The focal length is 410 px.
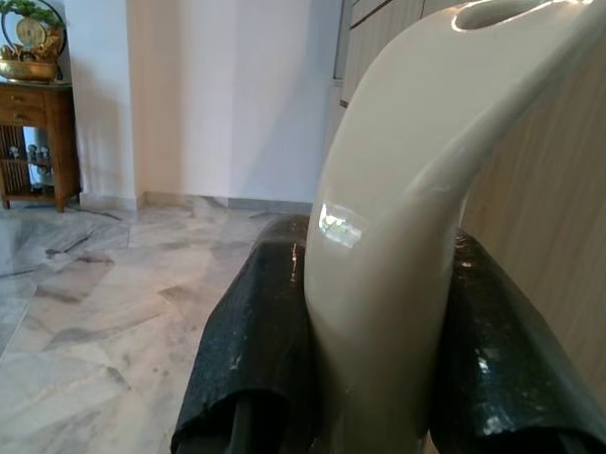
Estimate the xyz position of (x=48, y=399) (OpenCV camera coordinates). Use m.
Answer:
(-0.670, 0.454, 1.066)

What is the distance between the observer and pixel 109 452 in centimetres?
94.3

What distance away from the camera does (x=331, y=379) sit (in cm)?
6.2

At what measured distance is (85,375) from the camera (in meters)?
1.15

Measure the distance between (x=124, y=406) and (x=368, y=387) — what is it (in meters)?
1.20

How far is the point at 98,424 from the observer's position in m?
1.01

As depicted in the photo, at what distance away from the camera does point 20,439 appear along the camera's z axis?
95.3 centimetres

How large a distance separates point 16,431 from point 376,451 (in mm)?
1233

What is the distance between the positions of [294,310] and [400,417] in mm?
23

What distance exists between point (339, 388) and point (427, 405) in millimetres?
14

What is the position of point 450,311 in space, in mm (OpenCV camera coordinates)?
(22, 12, 61)

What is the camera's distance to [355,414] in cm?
6.2

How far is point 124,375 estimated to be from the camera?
1.17 m

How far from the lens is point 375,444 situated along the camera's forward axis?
0.06 metres

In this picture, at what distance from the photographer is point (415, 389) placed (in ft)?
0.20

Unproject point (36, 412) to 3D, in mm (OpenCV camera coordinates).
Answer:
(-675, 470, 1025)
